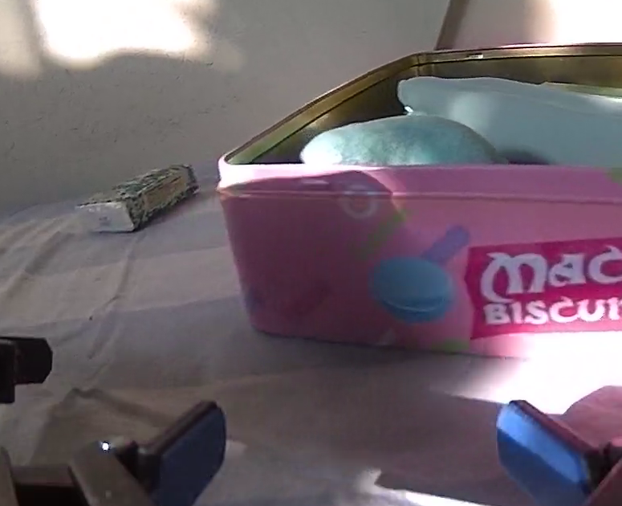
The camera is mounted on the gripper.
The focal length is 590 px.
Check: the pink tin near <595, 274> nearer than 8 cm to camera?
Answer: No.
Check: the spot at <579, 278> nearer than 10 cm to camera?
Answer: No.
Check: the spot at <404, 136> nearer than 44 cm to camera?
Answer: Yes.
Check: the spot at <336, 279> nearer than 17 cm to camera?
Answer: No.
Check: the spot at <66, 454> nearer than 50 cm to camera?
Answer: Yes.
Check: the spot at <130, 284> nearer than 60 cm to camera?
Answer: Yes.
